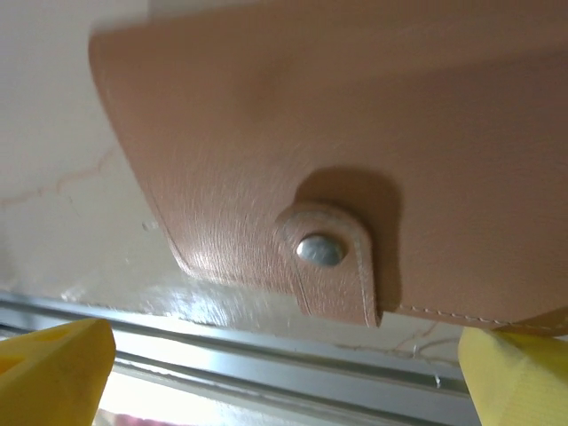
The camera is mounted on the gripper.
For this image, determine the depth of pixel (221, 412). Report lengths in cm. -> Depth: 19.9 cm.
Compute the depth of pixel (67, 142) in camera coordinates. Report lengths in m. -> Maybe 0.121 m.
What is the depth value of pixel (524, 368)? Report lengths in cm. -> The depth is 7.0 cm.
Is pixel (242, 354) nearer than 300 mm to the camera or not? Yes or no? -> Yes.
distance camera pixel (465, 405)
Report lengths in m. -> The depth is 0.120 m.
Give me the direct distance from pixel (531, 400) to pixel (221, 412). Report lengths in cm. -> It's about 17.4 cm.
